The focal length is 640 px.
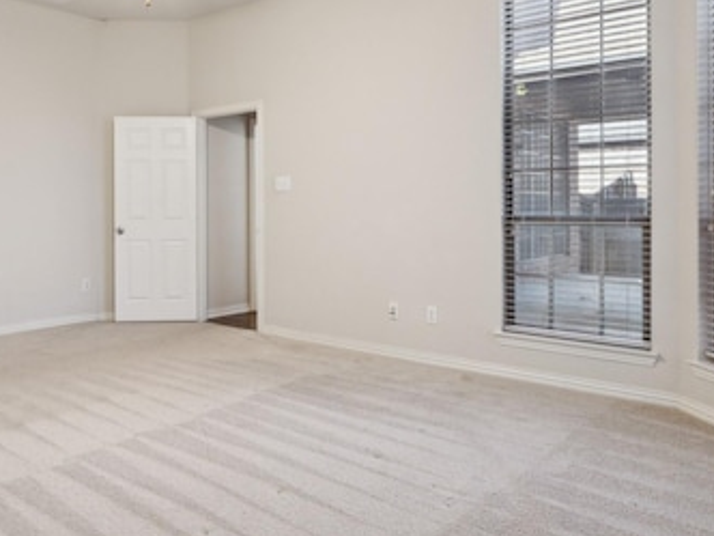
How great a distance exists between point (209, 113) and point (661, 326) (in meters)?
4.09

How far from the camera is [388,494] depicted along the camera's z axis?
2.63m

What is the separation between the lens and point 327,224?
526cm

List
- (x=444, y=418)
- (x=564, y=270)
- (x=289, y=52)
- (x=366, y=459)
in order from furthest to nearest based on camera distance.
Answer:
(x=289, y=52) > (x=564, y=270) > (x=444, y=418) > (x=366, y=459)

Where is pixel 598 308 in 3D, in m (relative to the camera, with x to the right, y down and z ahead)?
(1.42, 0.23, 4.18)

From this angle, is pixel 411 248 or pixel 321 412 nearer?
pixel 321 412

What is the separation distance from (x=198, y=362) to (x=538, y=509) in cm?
268

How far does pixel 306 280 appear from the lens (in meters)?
5.44

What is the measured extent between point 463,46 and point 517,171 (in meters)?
0.93

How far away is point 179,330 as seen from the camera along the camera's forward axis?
18.7ft

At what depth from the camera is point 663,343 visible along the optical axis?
3.95 m

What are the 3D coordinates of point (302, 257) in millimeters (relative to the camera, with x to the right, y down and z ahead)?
(-486, -101, 5447)

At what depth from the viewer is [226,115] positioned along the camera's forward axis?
5.88 meters

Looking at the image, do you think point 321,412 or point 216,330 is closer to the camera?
point 321,412

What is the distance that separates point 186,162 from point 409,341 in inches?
109

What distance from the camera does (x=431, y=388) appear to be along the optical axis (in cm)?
414

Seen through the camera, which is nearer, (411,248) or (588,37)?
(588,37)

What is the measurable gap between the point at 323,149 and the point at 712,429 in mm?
3138

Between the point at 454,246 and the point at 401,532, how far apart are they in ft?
8.37

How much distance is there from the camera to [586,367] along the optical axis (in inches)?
165

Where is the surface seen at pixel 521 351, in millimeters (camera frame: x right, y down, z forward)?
(1022, 521, 4398)

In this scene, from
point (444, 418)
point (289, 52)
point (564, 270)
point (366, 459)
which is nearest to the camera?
point (366, 459)

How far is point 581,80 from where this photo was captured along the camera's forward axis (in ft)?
13.4
